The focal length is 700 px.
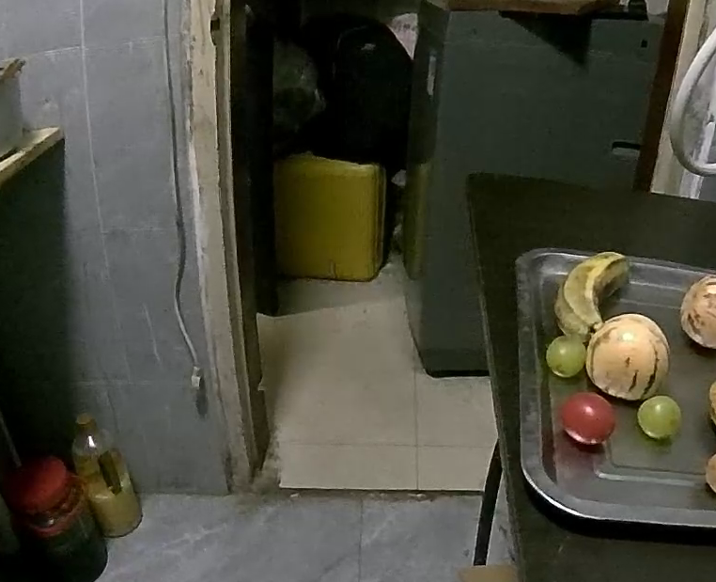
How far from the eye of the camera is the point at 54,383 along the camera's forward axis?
4.009 feet

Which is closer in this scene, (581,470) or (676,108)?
(581,470)

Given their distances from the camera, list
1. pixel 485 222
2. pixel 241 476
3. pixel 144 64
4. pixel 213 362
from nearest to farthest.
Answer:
1. pixel 485 222
2. pixel 144 64
3. pixel 213 362
4. pixel 241 476

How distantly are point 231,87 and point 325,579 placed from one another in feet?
2.78

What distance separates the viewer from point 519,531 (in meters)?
0.32

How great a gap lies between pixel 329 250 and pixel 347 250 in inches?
2.11

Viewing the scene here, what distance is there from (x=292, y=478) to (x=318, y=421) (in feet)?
0.61

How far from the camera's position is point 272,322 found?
191.1cm

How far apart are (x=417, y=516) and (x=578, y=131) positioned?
2.766 feet

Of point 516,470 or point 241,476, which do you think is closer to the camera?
point 516,470

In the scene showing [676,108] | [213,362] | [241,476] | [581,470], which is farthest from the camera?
[241,476]

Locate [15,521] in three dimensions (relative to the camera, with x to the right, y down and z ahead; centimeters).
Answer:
(-62.4, 36.2, 108.3)

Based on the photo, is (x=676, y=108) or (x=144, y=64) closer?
(x=676, y=108)

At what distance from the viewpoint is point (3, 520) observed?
45.85 inches

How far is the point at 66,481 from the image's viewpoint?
110.3 centimetres

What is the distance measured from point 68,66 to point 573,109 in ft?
3.10

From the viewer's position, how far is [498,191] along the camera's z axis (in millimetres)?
723

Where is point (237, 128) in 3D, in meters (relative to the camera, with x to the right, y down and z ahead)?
(-0.208, -0.278, 1.149)

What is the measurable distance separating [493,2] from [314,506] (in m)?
1.05

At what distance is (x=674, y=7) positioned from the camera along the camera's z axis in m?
0.98

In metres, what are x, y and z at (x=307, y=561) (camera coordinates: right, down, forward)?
(-0.102, 0.484, 1.201)

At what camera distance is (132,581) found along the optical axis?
3.828 ft

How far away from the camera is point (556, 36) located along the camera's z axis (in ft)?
4.19
